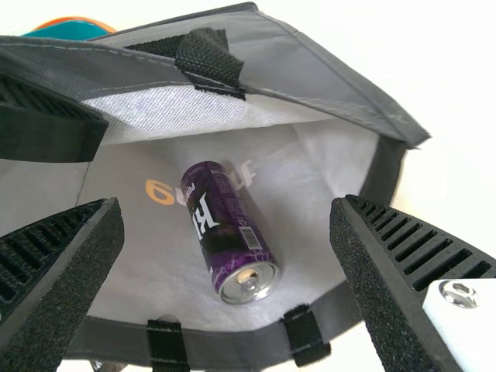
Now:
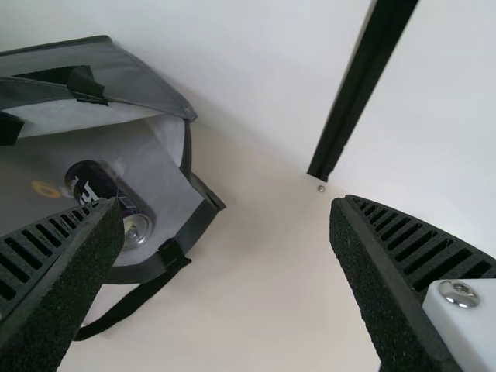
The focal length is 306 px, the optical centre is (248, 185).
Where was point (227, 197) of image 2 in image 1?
hidden
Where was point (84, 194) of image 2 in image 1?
[198, 210]
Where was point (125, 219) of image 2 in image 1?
[244, 266]
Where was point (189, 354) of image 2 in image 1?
out of view
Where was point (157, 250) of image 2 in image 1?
[282, 317]
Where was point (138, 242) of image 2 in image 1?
[256, 295]
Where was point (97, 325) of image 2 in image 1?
out of view
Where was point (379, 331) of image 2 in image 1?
on the gripper
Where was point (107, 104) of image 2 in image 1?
[243, 97]
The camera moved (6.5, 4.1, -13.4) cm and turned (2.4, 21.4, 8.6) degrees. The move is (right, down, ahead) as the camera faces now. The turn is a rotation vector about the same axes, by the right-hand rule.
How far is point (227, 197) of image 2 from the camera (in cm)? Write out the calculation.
In image 1: hidden, so can't triangulate
Estimated depth ≈ 50.0 cm
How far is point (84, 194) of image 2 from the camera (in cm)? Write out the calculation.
In image 1: (198, 210)
Lens distortion: small
With the camera's turn undone = (198, 210) rotated by (-2.4, -21.4, -8.6) degrees = (73, 245)
Parallax in y = 245 − 194 = 51 px
Pixels from centre = 245 − 185 = 60 px
Depth = (focal length × move down − pixels from centre × move ahead) ÷ parallax = (306 × 4.1 − 60 × (-13.4)) ÷ 51 = (1254.6 − (-804)) ÷ 51 = 2058.6 ÷ 51 = 40.4 cm
